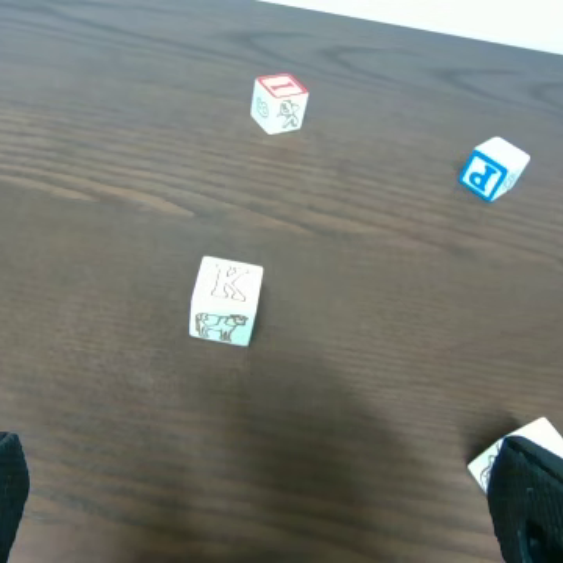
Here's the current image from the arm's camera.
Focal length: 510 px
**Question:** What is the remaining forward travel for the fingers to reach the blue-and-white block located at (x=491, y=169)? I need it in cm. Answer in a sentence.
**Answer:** The approach depth from the fingertips to the blue-and-white block located at (x=491, y=169) is about 28 cm.

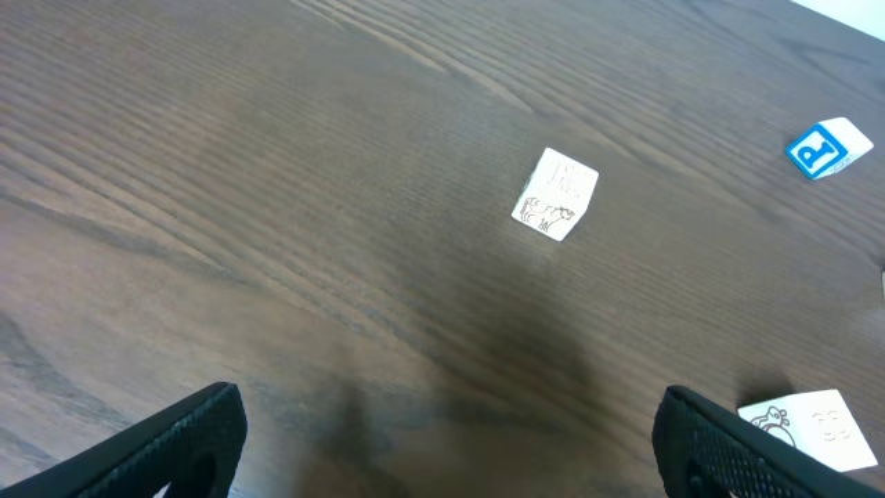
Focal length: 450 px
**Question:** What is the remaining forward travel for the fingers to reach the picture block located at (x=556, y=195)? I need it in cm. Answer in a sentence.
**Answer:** The approach depth from the fingertips to the picture block located at (x=556, y=195) is about 14 cm.

